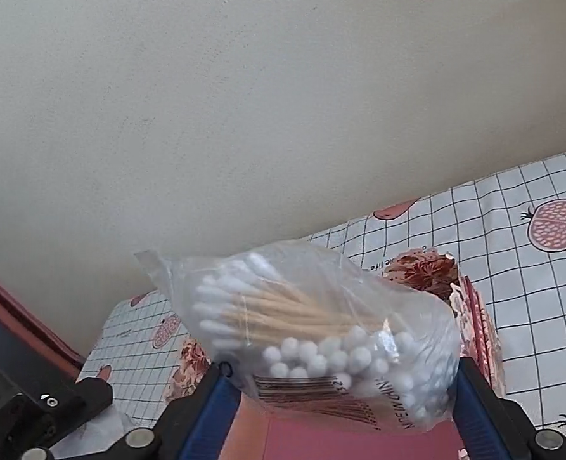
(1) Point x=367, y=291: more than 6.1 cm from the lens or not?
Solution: Yep
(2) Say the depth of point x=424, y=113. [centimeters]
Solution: 44.7 cm or so.
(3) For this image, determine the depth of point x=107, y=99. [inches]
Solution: Its depth is about 22.2 in.
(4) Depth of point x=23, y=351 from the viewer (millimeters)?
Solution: Approximately 1279 mm.
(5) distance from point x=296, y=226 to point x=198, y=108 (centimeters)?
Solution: roughly 24.6 cm
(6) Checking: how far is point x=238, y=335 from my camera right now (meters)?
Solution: 0.097 m from the camera.
